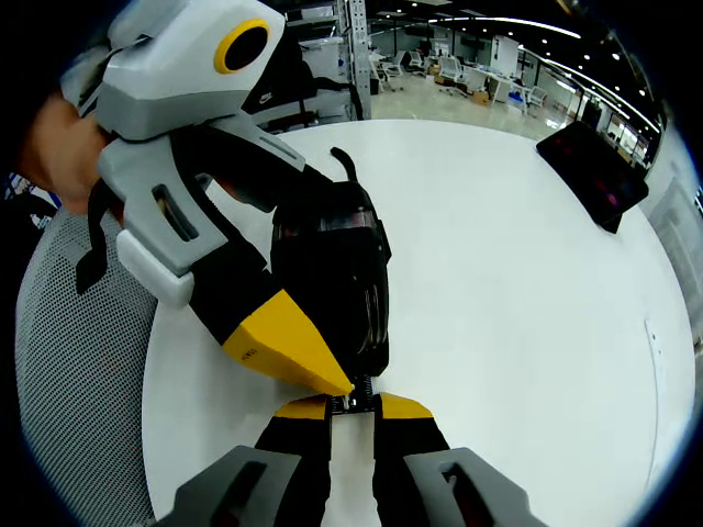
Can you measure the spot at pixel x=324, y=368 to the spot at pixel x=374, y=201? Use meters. I'd say 0.175m.
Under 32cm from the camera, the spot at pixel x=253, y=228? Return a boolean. True
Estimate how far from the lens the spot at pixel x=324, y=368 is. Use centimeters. 7.4cm.
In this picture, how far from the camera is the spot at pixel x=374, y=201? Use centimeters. Its depth is about 21.2cm.
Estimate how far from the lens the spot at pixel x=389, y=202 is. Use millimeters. Somewhere near 209mm.
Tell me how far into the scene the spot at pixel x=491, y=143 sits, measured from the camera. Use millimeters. The camera is 286mm from the spot at pixel x=491, y=143.
